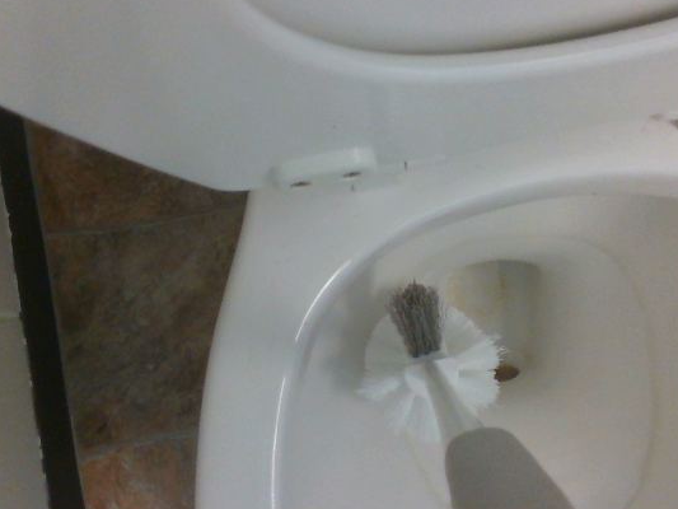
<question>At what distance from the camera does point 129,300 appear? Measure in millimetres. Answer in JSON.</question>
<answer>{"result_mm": 704}</answer>
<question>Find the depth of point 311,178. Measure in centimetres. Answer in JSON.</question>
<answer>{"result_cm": 29.4}</answer>
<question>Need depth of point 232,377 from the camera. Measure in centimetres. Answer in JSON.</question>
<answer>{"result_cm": 32.2}</answer>
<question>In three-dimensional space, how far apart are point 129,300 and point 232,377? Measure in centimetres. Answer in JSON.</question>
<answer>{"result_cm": 40.9}</answer>
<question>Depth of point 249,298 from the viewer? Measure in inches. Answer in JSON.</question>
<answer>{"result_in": 12.9}</answer>
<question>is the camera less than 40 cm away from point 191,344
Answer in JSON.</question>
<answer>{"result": false}</answer>
